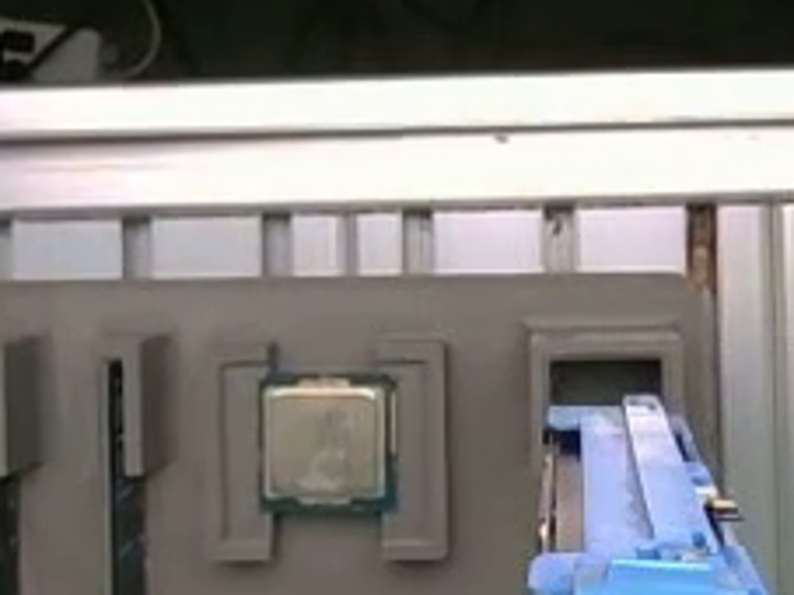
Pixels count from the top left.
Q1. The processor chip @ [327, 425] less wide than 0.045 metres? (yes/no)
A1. Yes

